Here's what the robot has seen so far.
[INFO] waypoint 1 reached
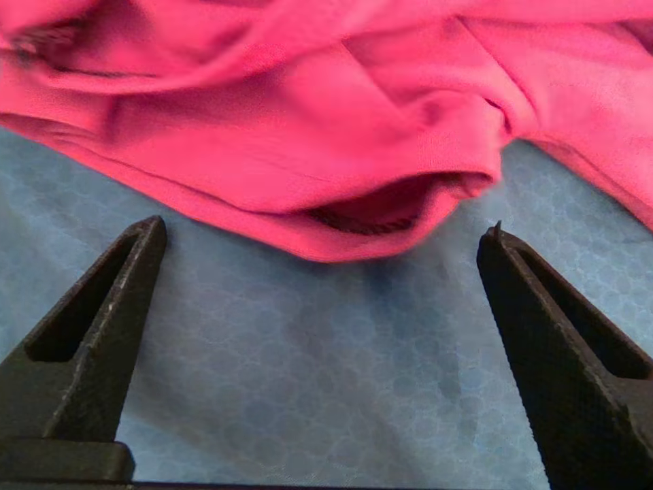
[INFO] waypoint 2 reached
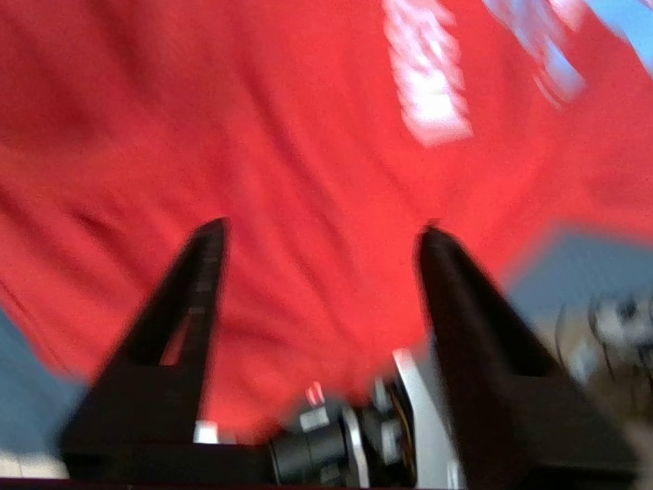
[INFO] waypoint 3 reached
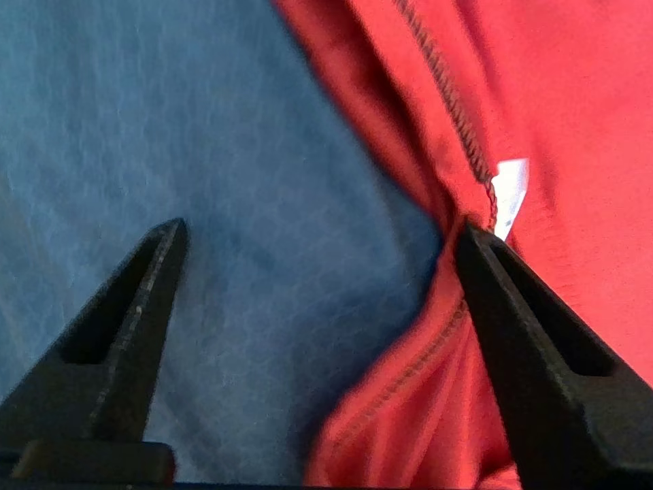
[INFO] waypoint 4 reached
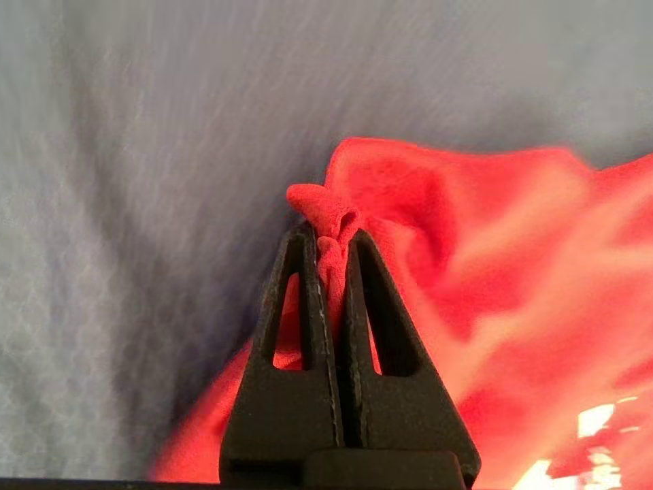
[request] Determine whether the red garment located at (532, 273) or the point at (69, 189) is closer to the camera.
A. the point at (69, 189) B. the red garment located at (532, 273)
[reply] A. the point at (69, 189)
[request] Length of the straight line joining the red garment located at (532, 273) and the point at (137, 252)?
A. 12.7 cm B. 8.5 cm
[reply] A. 12.7 cm
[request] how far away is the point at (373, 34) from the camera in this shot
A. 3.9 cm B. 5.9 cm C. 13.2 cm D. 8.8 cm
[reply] C. 13.2 cm
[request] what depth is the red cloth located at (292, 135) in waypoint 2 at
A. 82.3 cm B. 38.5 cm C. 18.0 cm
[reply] C. 18.0 cm
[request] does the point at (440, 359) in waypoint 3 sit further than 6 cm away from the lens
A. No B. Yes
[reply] B. Yes
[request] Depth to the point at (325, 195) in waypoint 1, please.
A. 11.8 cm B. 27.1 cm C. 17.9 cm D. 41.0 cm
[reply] A. 11.8 cm
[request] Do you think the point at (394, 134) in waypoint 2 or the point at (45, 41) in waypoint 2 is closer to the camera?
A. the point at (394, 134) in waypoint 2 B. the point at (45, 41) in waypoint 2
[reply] B. the point at (45, 41) in waypoint 2
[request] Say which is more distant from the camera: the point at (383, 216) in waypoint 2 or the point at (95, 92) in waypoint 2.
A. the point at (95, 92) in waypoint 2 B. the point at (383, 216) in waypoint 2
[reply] B. the point at (383, 216) in waypoint 2
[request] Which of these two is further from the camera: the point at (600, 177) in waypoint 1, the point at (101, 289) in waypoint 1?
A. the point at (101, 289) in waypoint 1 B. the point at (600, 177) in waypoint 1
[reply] B. the point at (600, 177) in waypoint 1
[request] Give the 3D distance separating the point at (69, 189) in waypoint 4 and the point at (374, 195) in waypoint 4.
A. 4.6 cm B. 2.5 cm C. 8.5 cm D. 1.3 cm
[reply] C. 8.5 cm
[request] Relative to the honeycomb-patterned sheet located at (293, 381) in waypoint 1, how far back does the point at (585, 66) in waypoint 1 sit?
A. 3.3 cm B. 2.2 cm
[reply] B. 2.2 cm
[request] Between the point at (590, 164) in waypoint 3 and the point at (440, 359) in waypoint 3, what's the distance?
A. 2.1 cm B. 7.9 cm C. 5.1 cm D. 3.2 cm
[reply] B. 7.9 cm
